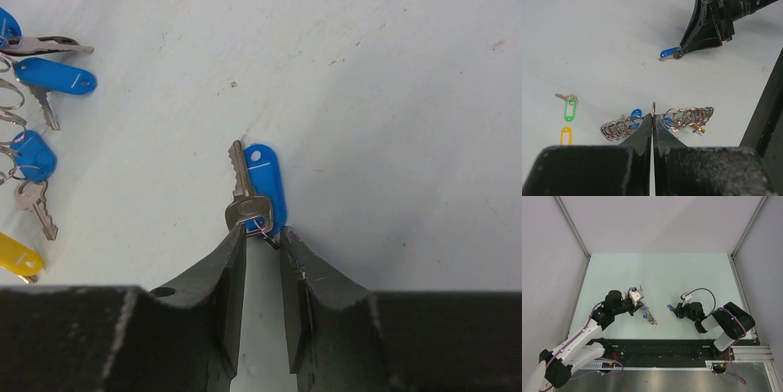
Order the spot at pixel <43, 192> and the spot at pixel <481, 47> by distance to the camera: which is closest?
spot at pixel <481, 47>
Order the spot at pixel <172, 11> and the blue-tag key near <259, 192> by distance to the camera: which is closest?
blue-tag key near <259, 192>
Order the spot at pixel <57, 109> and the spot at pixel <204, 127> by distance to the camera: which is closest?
spot at pixel <204, 127>
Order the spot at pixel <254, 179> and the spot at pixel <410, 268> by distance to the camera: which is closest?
spot at pixel <410, 268>
